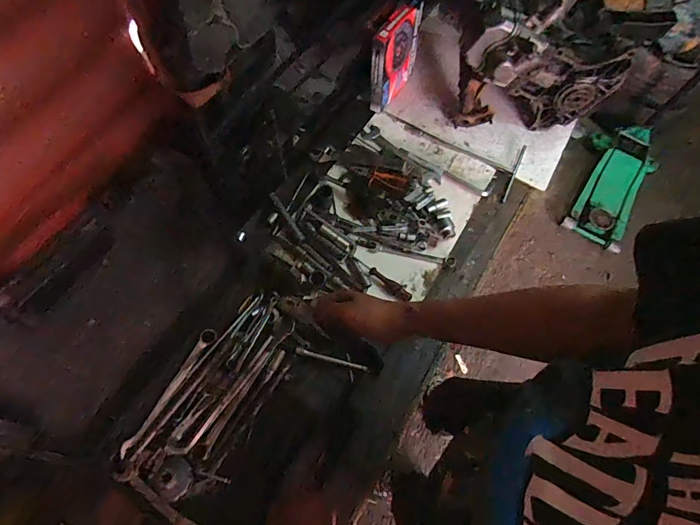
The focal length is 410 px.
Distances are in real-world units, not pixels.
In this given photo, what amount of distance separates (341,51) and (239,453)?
88.3 cm

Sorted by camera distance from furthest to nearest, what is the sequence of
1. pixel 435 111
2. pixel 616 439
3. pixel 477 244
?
1. pixel 435 111
2. pixel 477 244
3. pixel 616 439

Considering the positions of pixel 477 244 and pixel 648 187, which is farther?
pixel 648 187

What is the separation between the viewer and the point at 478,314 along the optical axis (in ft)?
1.748

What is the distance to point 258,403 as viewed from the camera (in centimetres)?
75.9

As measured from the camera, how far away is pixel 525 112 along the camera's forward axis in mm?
1104

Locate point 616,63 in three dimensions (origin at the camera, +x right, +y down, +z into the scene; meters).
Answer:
(0.631, -0.472, 0.958)

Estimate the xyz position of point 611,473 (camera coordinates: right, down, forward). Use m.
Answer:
(0.163, 0.131, 0.252)

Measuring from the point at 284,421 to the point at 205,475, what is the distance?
155 mm

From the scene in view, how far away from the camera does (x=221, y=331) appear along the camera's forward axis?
2.608 feet

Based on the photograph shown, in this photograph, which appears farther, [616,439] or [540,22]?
[540,22]

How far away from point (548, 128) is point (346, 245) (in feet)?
2.254

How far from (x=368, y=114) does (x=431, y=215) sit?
0.348 metres

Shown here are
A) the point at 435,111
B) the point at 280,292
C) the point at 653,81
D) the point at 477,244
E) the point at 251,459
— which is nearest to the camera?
the point at 251,459

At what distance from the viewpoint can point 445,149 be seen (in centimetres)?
110.2

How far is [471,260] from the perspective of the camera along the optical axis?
0.964m

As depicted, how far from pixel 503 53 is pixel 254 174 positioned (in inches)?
24.47

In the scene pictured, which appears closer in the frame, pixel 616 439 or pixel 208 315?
pixel 616 439

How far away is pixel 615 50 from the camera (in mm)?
994

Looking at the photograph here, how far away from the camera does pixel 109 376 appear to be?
2.229ft

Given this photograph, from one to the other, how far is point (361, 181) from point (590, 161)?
4.704 feet

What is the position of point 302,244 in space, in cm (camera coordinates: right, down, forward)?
(-10.8, -4.1, 91.7)

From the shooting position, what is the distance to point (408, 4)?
101.8 cm
